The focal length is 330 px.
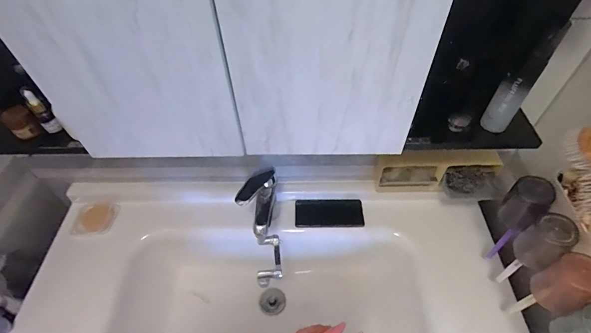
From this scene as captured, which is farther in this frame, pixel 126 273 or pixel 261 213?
pixel 126 273

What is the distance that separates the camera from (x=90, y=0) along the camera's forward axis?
40.6 cm

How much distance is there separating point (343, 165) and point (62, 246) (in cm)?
65.8

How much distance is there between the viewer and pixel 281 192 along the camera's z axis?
0.799 metres

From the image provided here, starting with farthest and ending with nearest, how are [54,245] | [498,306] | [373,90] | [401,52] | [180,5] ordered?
[54,245] → [498,306] → [373,90] → [401,52] → [180,5]

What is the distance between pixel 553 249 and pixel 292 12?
48.6 cm

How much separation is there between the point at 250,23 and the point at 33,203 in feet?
2.411

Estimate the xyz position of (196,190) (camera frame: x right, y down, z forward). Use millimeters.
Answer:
(-243, 60, 816)

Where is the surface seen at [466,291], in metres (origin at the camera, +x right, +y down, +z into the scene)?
(0.350, 0.254, 0.676)

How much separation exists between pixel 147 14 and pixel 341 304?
2.248ft

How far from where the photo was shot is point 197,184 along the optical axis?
0.807 metres

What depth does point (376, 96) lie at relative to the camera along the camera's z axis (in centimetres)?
43.4

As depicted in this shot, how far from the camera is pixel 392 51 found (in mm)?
382

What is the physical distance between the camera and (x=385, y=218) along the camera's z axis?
2.571 feet

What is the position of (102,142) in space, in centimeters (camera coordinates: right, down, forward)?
(-33.5, -4.2, 57.4)

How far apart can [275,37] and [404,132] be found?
23.3 centimetres

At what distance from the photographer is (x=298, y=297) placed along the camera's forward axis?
0.789m

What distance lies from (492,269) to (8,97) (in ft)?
3.484

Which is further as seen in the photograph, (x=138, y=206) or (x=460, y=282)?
(x=138, y=206)

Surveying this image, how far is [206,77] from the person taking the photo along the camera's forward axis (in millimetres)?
413

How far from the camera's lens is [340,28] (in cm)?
36.3

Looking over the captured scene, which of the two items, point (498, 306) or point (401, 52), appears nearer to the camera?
point (401, 52)

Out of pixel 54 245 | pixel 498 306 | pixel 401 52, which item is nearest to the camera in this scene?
pixel 401 52
